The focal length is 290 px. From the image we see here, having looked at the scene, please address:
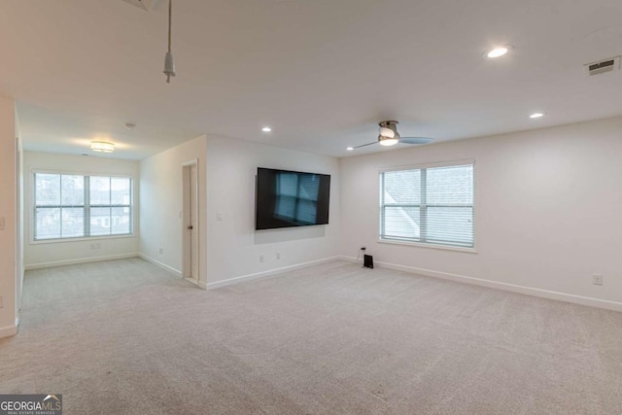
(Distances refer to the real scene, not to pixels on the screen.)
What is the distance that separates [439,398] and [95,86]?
3.98 meters

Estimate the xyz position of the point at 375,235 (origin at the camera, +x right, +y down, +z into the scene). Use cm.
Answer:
(141, 62, 628)

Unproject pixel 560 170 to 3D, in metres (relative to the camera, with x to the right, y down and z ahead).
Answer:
(3.57, -0.53, 4.11)

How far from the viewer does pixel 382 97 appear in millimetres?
3049

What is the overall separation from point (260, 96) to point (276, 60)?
798mm

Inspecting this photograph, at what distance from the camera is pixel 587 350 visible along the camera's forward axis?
107 inches

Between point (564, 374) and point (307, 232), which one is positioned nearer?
point (564, 374)

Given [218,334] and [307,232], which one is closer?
[218,334]

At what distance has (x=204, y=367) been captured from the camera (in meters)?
2.46

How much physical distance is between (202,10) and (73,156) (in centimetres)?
681

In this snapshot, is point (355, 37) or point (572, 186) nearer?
point (355, 37)

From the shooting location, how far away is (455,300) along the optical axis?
410cm

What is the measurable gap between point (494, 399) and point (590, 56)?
2.68m

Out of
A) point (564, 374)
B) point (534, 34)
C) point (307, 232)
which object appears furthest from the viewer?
point (307, 232)

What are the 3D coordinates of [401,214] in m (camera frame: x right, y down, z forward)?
(1.88, 0.14, 5.93)

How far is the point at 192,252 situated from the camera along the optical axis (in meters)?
5.36

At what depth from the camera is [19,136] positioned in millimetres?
4270

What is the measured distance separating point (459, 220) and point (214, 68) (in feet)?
15.2

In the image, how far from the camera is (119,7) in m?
1.64

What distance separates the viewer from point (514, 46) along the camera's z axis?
6.75 feet

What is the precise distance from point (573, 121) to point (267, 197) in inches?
185

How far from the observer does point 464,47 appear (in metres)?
2.07

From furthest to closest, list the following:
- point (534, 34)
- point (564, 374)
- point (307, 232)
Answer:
point (307, 232) > point (564, 374) > point (534, 34)
